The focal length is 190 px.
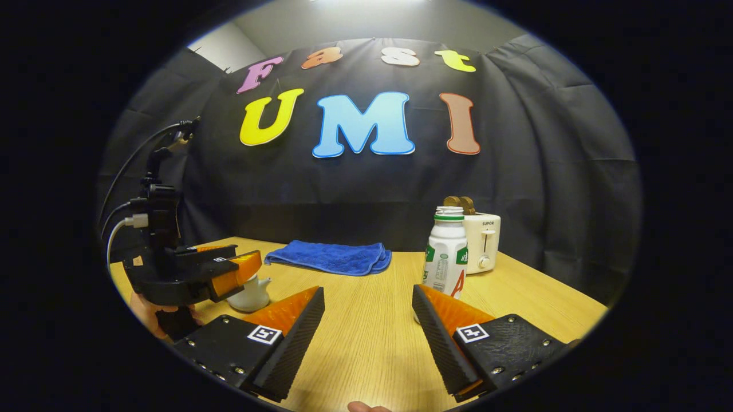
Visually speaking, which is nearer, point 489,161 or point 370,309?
point 370,309

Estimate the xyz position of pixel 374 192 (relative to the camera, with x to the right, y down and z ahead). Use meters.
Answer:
(0.020, -0.065, 0.604)

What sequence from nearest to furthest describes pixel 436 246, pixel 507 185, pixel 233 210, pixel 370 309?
pixel 436 246 → pixel 370 309 → pixel 507 185 → pixel 233 210

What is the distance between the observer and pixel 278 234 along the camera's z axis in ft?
2.188

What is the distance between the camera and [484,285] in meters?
0.319

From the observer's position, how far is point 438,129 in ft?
1.867

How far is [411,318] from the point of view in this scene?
0.244m

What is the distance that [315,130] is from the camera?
0.594m

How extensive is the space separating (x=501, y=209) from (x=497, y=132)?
0.364m

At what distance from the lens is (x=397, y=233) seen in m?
0.618

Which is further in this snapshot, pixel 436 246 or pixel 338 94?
pixel 338 94

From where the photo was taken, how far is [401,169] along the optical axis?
23.14 inches

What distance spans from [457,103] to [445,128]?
0.549 feet

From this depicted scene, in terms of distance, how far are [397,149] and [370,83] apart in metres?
0.356

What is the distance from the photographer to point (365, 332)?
21.1 centimetres

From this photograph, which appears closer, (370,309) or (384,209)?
(370,309)

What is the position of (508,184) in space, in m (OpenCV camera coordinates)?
(0.550, -0.113, 0.557)

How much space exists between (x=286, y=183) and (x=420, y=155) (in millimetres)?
497

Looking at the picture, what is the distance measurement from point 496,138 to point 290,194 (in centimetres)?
86.3

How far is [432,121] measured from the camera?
1.861 ft

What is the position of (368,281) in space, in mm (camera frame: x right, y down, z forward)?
(0, 189, 395)

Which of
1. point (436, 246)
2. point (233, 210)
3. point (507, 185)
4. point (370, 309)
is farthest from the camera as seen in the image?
point (233, 210)

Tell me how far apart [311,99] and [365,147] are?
34.7 centimetres
